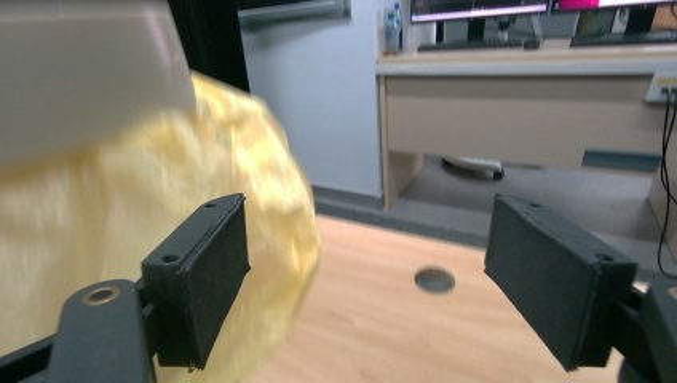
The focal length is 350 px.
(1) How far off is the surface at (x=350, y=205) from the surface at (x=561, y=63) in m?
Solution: 1.08 m
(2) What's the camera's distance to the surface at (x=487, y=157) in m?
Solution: 1.41 m
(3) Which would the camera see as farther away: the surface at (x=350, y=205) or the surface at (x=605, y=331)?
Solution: The surface at (x=350, y=205)
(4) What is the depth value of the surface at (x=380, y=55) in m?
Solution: 1.46 m
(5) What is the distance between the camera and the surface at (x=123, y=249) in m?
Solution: 0.11 m
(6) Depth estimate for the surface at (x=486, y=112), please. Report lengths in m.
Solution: 1.33 m
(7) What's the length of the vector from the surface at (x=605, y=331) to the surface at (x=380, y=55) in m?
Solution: 1.52 m
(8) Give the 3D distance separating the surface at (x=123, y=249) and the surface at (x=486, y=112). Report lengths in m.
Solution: 1.42 m
